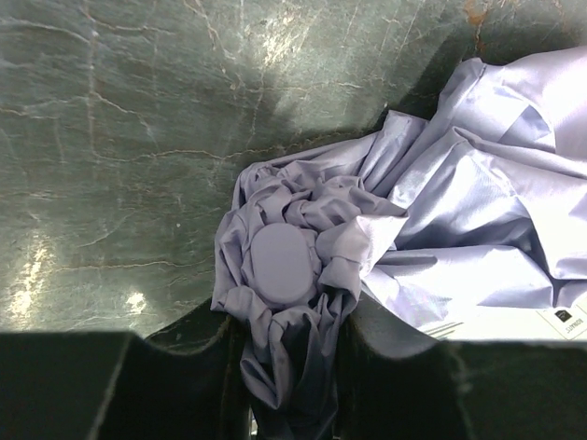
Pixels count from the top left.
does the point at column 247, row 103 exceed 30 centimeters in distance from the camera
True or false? False
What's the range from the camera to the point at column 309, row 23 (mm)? 103 millimeters
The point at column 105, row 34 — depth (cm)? 8.0 centimeters
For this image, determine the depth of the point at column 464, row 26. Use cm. 13.6 centimeters
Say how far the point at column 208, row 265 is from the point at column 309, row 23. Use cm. 10.2 centimeters
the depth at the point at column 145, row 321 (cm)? 16.3 centimeters
